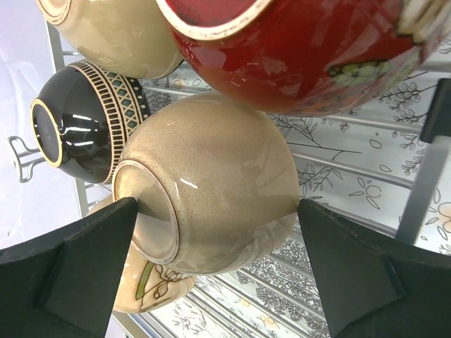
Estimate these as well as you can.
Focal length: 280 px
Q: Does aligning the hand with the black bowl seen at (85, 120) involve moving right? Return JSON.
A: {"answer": false}
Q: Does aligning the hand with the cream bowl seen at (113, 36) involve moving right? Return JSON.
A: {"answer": false}
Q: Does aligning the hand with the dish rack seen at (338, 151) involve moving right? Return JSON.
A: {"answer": true}
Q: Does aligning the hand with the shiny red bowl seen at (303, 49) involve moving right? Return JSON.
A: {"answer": true}
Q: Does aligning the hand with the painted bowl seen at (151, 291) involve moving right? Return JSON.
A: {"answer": false}
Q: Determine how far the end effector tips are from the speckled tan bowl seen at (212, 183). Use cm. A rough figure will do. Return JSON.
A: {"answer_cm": 3}
